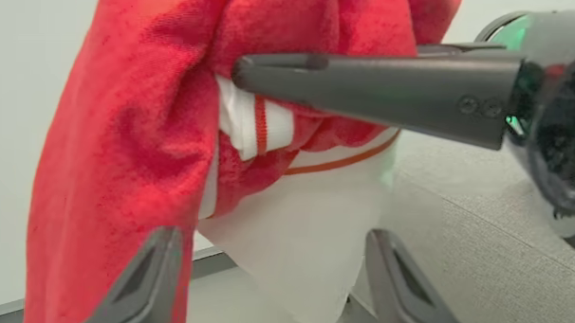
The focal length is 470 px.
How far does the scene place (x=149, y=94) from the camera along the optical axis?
0.431 feet

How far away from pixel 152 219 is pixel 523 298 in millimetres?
458

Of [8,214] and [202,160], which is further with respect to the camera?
[8,214]

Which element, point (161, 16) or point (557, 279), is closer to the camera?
point (161, 16)

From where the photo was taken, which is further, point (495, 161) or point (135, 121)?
point (495, 161)

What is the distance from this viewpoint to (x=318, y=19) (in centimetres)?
14.5

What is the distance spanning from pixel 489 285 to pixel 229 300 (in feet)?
1.714

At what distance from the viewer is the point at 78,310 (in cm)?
14.3

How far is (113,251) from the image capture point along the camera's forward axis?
14.0 cm

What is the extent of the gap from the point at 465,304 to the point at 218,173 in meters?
0.471

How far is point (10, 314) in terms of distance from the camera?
32.62 inches

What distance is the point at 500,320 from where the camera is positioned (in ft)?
1.615

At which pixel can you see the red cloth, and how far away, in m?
(145, 82), 0.131 m

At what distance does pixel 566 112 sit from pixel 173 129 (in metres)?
0.104

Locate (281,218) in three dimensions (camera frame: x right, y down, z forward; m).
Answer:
(-0.002, 0.022, 0.180)

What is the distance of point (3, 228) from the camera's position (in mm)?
707

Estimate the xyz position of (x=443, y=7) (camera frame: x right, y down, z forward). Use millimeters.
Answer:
(50, -50, 160)

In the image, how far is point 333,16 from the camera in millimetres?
148
